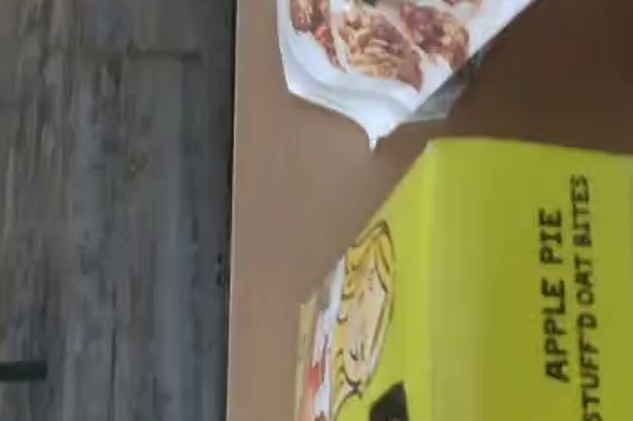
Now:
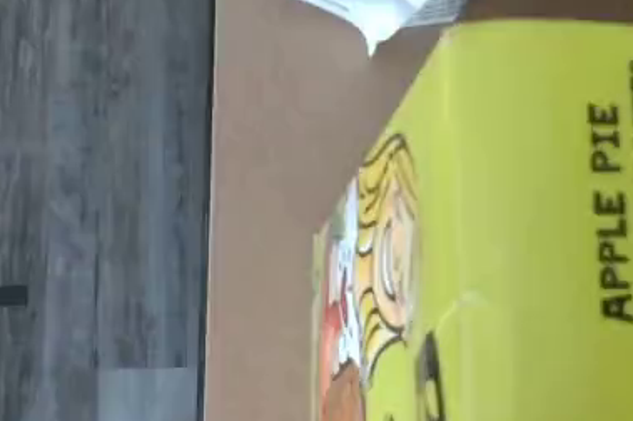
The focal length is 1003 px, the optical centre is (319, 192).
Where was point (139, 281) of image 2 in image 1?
[155, 356]
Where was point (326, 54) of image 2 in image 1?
[333, 148]
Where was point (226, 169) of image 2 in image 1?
[245, 251]
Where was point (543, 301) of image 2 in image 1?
[502, 359]
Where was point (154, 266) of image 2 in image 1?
[169, 341]
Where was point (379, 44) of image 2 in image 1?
[380, 139]
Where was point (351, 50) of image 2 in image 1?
[355, 145]
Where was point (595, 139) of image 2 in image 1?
[543, 237]
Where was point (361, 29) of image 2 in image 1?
[364, 126]
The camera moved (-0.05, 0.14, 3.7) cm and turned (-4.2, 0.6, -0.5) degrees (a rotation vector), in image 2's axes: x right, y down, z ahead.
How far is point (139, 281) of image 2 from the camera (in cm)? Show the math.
Match in image 1: (155, 356)
Lens distortion: small
Without the rotation = (155, 356) rotated by (4.2, -0.6, 0.5) degrees = (145, 280)
Parallax in x = 145 - 139 = 6 px, too small to triangulate
Depth by eye ≈ 100.4 cm
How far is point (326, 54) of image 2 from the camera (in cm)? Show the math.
Match in image 1: (333, 148)
Lens distortion: small
Without the rotation = (333, 148) rotated by (4.2, -0.6, 0.5) degrees = (323, 74)
Parallax in y = 74 - 54 = 20 px
Pixels from centre = 74 - 192 = -118 px
Depth = (focal length · move down - pixels from centre · move ahead) / parallax = (1003 · 0.14 - (-118) · 3.7) / 20 = (140.42 - (-436.6)) / 20 = 577.02 / 20 = 28.9 cm
